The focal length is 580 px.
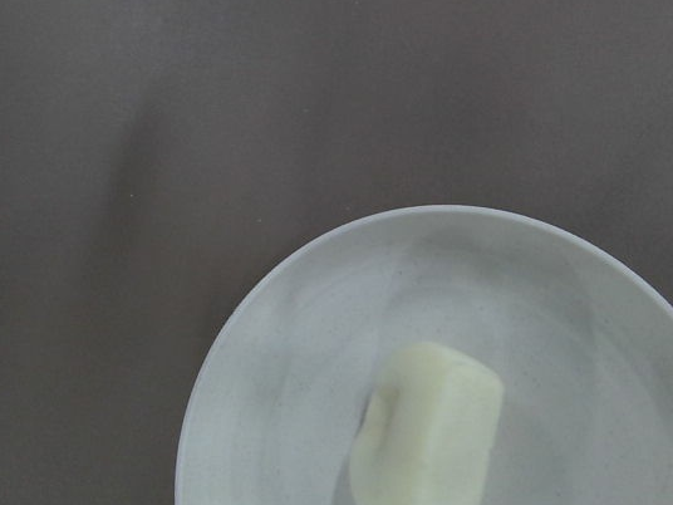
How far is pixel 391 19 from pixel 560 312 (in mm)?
165

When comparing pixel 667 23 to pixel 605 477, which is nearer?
pixel 605 477

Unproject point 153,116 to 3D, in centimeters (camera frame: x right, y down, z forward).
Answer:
(-10.1, -7.6, 31.9)

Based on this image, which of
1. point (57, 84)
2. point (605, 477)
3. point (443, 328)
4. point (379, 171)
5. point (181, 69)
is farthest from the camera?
point (57, 84)

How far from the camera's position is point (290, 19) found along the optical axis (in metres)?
0.31

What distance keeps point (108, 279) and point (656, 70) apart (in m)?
0.27

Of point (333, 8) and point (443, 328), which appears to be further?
point (333, 8)

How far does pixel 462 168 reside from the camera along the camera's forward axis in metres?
0.26

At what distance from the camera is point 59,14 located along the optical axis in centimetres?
36.5

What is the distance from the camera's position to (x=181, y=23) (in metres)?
0.33

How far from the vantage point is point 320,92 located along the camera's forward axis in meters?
0.29

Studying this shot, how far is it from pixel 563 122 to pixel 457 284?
0.08m

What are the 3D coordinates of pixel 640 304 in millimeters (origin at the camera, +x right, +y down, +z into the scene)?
(102, 17, 196)

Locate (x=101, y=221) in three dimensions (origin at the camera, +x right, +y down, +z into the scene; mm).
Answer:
(-127, -17, 311)

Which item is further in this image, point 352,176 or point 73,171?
point 73,171

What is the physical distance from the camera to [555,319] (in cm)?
21.8

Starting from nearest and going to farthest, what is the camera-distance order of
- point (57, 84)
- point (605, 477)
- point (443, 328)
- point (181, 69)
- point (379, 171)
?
point (605, 477), point (443, 328), point (379, 171), point (181, 69), point (57, 84)

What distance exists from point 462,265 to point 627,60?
0.11 meters

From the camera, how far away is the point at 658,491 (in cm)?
19.6

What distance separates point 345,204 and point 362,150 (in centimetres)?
2.7

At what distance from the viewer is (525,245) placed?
0.22m

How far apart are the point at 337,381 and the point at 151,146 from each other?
0.17m

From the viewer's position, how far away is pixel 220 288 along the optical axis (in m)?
0.28
